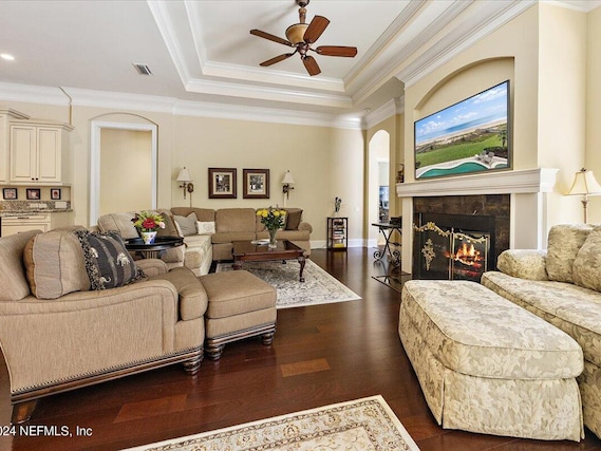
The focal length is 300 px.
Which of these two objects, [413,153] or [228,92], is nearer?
[413,153]

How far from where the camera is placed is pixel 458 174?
3.40m

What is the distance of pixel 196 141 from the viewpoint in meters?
6.36

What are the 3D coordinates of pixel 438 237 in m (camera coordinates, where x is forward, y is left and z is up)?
(3.82, -1.84, -0.15)

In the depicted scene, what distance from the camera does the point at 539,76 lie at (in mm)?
2557

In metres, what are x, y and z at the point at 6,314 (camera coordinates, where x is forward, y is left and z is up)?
(1.51, 1.42, -0.43)

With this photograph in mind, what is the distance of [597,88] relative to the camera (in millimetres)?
2655

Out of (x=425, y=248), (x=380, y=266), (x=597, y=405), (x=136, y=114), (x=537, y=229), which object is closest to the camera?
(x=597, y=405)

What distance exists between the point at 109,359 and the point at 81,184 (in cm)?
528

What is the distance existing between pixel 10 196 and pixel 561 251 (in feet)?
25.3

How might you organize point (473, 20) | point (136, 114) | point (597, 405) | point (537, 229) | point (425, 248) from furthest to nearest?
point (136, 114), point (425, 248), point (473, 20), point (537, 229), point (597, 405)

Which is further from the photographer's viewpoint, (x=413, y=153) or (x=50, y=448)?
(x=413, y=153)

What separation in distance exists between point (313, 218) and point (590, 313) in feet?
18.9

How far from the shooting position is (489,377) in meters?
1.35

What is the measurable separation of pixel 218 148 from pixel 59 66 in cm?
271

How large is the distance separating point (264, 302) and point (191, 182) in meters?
4.80

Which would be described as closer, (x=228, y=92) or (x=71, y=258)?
(x=71, y=258)

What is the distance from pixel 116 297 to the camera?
1.69m

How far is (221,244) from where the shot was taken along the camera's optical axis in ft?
17.5

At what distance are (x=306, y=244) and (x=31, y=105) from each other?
5445mm

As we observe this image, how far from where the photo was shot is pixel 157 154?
6.05m

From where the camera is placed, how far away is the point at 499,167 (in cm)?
290

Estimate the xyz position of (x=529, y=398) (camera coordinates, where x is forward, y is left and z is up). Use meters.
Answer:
(1.33, -1.07, -0.81)
